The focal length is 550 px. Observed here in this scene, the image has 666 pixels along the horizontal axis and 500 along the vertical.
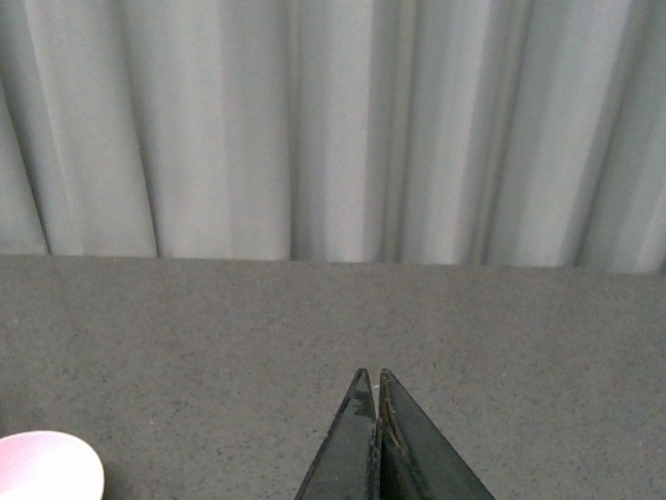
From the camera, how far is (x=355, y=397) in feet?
0.298

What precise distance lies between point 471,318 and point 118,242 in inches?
17.26

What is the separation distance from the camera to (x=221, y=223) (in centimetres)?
67.7

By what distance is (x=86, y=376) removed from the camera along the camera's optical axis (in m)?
0.506

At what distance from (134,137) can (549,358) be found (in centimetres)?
50.6

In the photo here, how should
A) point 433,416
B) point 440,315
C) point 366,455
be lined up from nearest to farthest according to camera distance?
point 366,455, point 433,416, point 440,315

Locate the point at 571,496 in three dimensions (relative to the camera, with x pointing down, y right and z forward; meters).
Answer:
(0.185, 0.178, 0.412)

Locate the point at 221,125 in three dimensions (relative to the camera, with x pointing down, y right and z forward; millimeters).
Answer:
(-138, -123, 608)

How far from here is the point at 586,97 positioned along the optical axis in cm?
60.9

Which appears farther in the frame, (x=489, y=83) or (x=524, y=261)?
(x=524, y=261)

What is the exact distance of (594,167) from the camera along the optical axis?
2.182ft

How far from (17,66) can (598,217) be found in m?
0.725

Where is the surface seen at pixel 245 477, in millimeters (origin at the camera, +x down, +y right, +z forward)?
(174, -67, 414)

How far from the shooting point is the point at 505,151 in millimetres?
686

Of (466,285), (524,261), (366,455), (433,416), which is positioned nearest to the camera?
(366,455)

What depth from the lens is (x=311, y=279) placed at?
66.0 centimetres

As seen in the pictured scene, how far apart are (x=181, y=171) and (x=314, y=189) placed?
160 mm

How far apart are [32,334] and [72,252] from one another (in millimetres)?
173

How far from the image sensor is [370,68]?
1.921 ft

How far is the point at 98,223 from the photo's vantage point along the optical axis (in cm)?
66.8

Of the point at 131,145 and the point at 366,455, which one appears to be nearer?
the point at 366,455

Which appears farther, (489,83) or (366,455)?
(489,83)

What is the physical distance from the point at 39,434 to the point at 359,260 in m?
0.425
